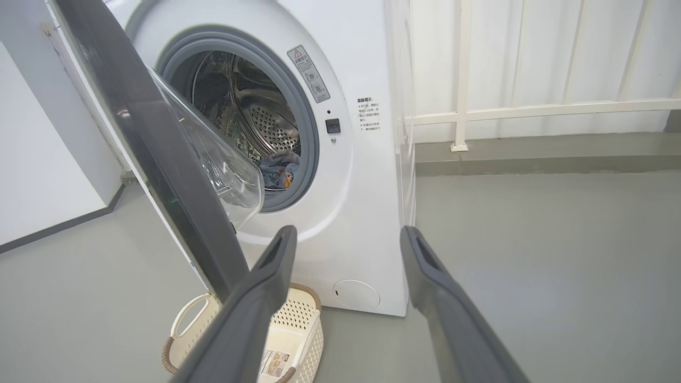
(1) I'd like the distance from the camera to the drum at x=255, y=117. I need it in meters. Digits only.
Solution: 0.764
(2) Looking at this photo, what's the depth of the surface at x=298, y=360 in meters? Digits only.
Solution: 0.394
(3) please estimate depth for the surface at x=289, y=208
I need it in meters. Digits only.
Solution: 0.510
